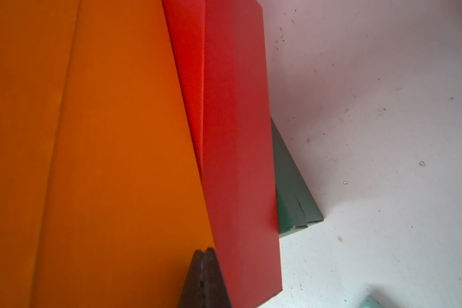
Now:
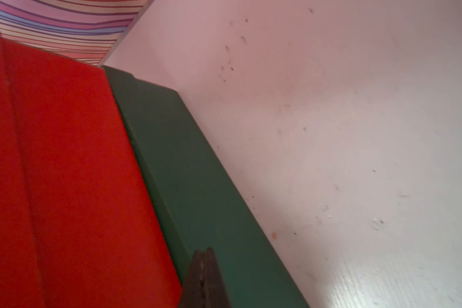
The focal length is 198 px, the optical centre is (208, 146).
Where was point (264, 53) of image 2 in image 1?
[305, 31]
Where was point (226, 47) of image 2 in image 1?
[279, 32]
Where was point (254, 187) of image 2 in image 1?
[294, 113]
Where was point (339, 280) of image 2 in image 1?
[354, 157]
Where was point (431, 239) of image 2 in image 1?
[413, 112]
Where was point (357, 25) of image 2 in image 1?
[365, 4]
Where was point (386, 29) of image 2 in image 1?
[381, 4]
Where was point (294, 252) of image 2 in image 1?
[322, 148]
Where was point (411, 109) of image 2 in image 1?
[398, 42]
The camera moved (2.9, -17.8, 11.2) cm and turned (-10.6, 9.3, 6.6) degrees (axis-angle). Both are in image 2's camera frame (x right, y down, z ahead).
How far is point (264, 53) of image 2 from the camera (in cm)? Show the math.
Same point in image 1: (305, 31)
Lens distortion: small, but non-square pixels can throw off triangulation
Depth ≈ 22.7 cm
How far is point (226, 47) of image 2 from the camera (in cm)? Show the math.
Same point in image 1: (279, 32)
Lens distortion: small, but non-square pixels can throw off triangulation
Depth ≈ 25.6 cm
